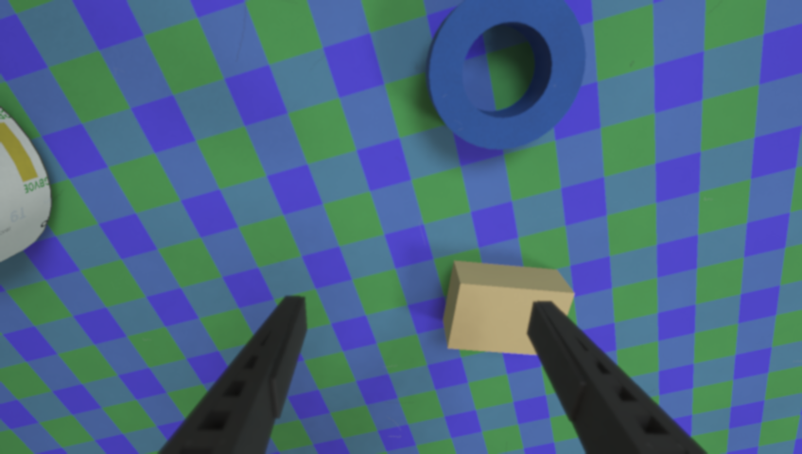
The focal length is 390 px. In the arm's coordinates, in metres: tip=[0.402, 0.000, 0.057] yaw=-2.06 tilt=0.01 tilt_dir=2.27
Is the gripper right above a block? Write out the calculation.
Block: pixel (498, 305)
Where the gripper would land: (410, 220)
Offset right in the picture ≈ 0.041 m
Offset up in the picture ≈ -0.032 m
Picture right, in the arm's axes = (cos(yaw), sin(yaw)) = (cos(-2.06), sin(-2.06)) = (-0.470, -0.883)
Picture up, in the arm's axes = (-sin(yaw), cos(yaw)) = (0.883, -0.470)
Move = offset right × picture right + offset up × picture up = 0.041 × (-0.470, -0.883) + (-0.032) × (0.883, -0.470) = (-0.048, -0.021) m
Goal = tip + move = (0.402, 0.000) + (-0.048, -0.021) = (0.354, -0.021) m
Length of the move = √((-0.048)² + (-0.021)²) = 0.052 m
Lined up (within 0.02 m)? 0.052 ≥ 0.02, so no
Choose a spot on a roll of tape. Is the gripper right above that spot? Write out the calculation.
Roll of tape: pixel (547, 83)
Where the gripper would land: (410, 220)
Offset right in the picture ≈ 0.046 m
Offset up in the picture ≈ 0.063 m
Picture right, in the arm's axes = (cos(yaw), sin(yaw)) = (cos(-2.06), sin(-2.06)) = (-0.470, -0.883)
Picture up, in the arm's axes = (-sin(yaw), cos(yaw)) = (0.883, -0.470)
Move = offset right × picture right + offset up × picture up = 0.046 × (-0.470, -0.883) + 0.063 × (0.883, -0.470) = (0.034, -0.070) m
Goal = tip + move = (0.402, 0.000) + (0.034, -0.070) = (0.436, -0.070) m
Length of the move = √(0.034² + (-0.070)²) = 0.078 m
Lined up (within 0.02 m)? 0.078 ≥ 0.02, so no
